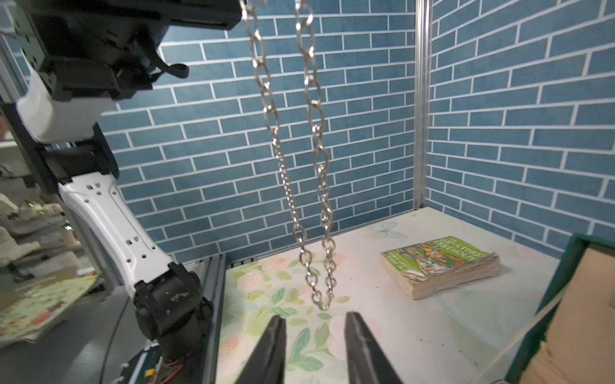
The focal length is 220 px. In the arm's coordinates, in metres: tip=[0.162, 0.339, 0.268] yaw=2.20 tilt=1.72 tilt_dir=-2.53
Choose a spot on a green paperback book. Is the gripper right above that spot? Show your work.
Green paperback book: pixel (428, 267)
Where the gripper would land: below the picture
Gap right in the picture ≈ 0.215 m
Gap up in the picture ≈ 0.315 m
Picture right, in the arm's axes = (cos(yaw), sin(yaw)) = (cos(2.20), sin(2.20)) = (-0.589, 0.808)
Picture up, in the arm's axes = (-sin(yaw), cos(yaw)) = (-0.808, -0.589)
Move = gap right · picture right + gap up · picture up = 0.215 · (-0.589, 0.808) + 0.315 · (-0.808, -0.589) = (-0.381, -0.012) m
Target = tip + move = (0.162, 0.339) + (-0.381, -0.012) = (-0.219, 0.327) m
Distance to move = √((-0.381)² + (-0.012)²) = 0.381 m
Lined up (within 0.02 m)? 0.381 ≥ 0.02, so no
